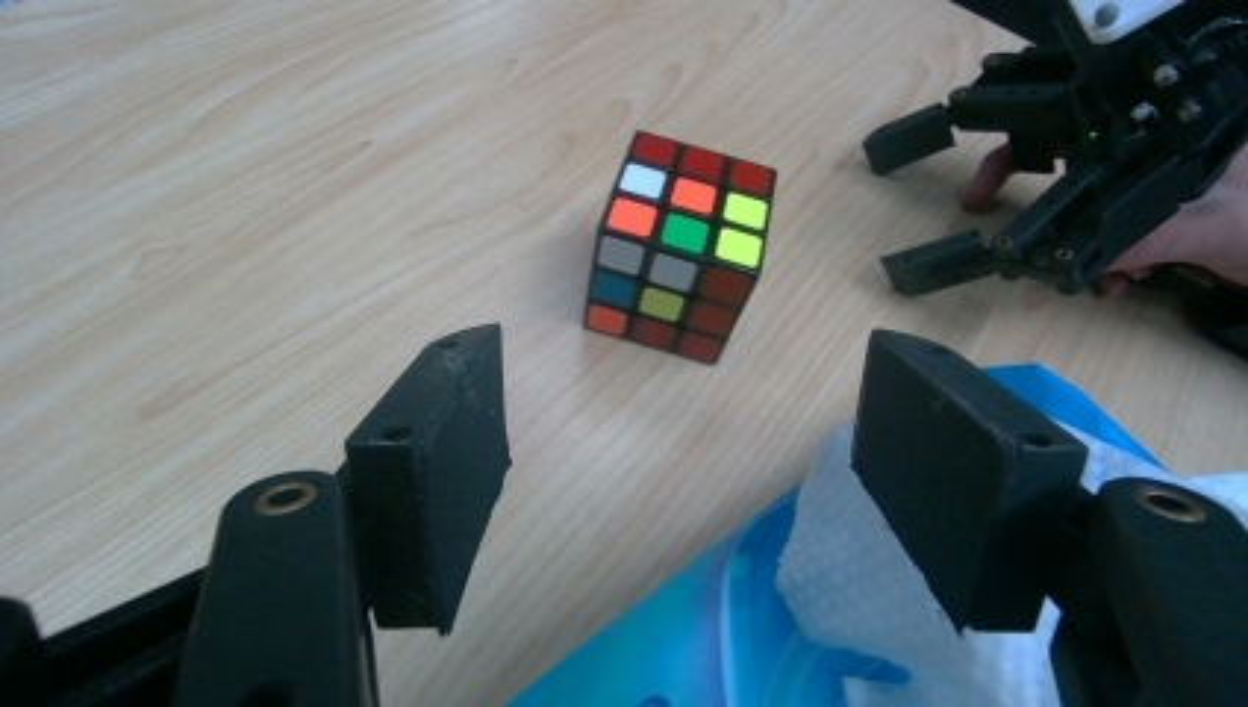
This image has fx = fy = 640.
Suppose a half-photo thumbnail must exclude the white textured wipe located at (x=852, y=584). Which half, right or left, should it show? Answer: Left.
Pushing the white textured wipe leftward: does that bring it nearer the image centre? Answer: Yes.
